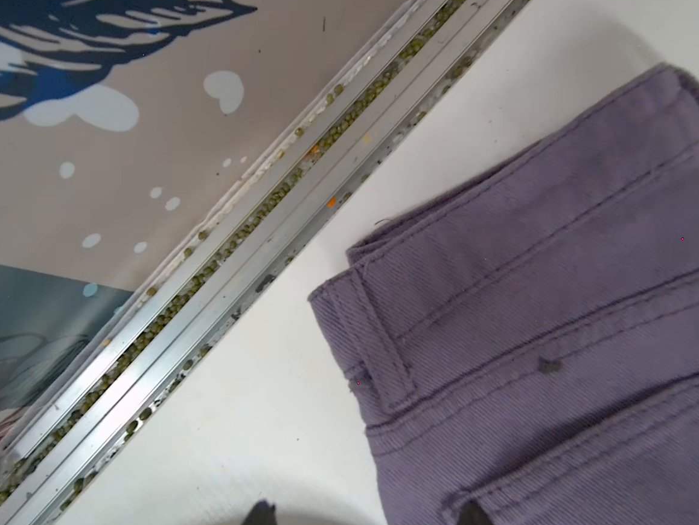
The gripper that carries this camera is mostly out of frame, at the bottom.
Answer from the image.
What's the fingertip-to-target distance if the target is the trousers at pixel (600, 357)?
about 4.3 in
